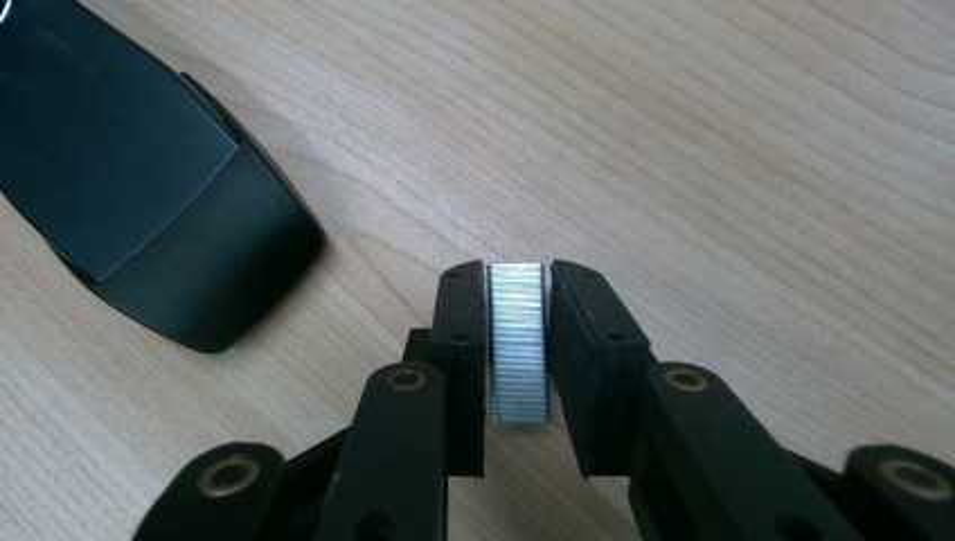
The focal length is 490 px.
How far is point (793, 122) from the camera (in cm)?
12.6
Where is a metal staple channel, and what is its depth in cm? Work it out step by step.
Position in the image: (519, 332)
Opposite edges: (517, 264), (520, 422)
Span in the image = √((520 - 517)² + (422 - 264)²) = 158 px
Real span ≈ 3.2 cm
Distance = focal length × real span / span in the image = 490 × 3.2 / 158 = 9.9 cm
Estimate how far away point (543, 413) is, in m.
0.096
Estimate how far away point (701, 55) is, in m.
0.132
